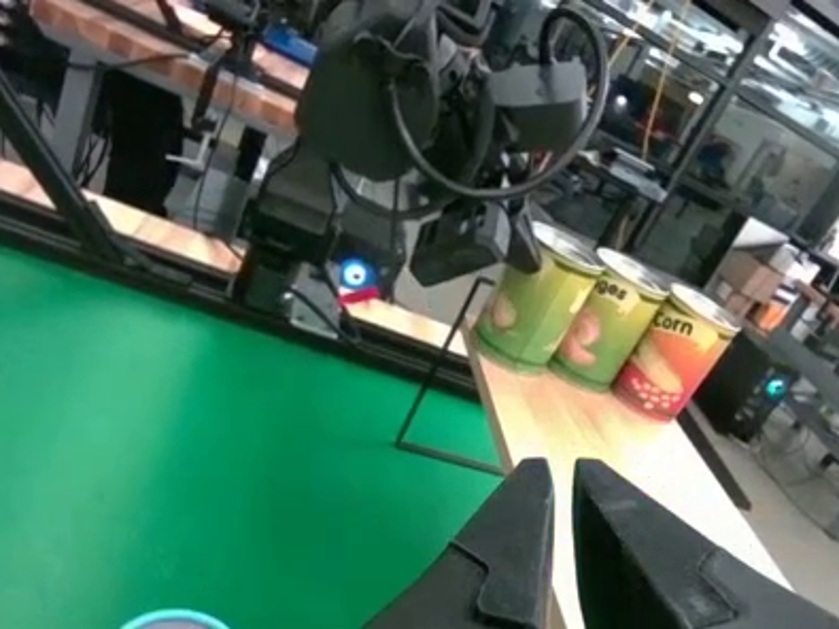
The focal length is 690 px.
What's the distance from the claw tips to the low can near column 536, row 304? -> About 0.409 meters straight-line.
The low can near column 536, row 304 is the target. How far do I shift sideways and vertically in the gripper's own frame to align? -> Shift 0.009 meters right and 0.075 meters down.
